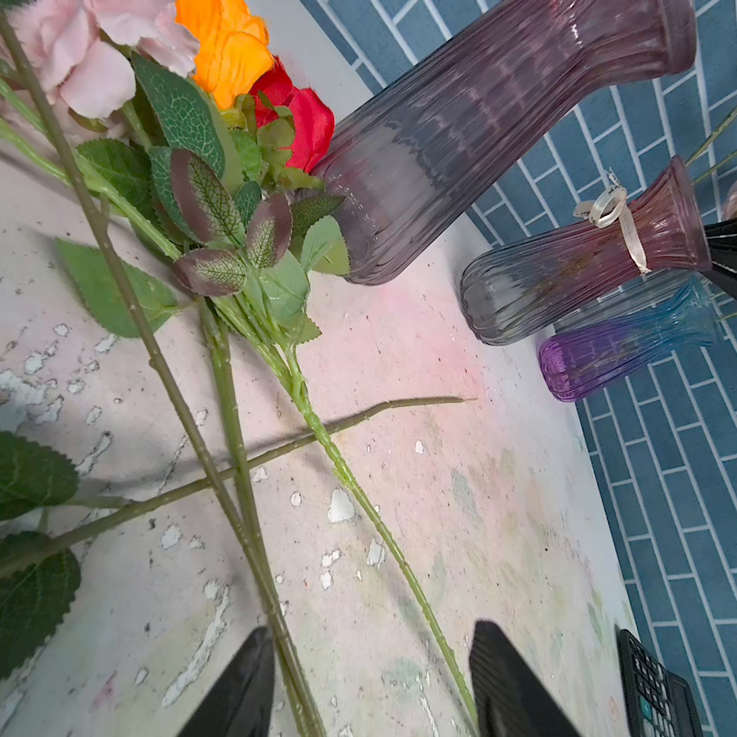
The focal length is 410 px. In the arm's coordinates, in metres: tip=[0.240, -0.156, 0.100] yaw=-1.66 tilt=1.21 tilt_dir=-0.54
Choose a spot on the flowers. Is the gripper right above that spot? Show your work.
Flowers: at (207, 198)
Spot straight below the gripper: (164, 653)
Error right in the picture ≈ -0.044 m (measured parallel to the ground, though from here the point appears right of the landing spot)
Error up in the picture ≈ 0.150 m
Picture right, in the arm's axes = (cos(yaw), sin(yaw)) = (cos(-1.66), sin(-1.66)) = (-0.089, -0.996)
Picture up, in the arm's axes = (-sin(yaw), cos(yaw)) = (0.996, -0.089)
Move = error right × picture right + error up × picture up = -0.044 × (-0.089, -0.996) + 0.150 × (0.996, -0.089) = (0.153, 0.030) m
Goal = tip + move = (0.240, -0.156) + (0.153, 0.030) = (0.393, -0.126) m
Length of the move = √(0.153² + 0.030²) = 0.156 m
Lined up (within 0.02 m)? 0.156 ≥ 0.02, so no
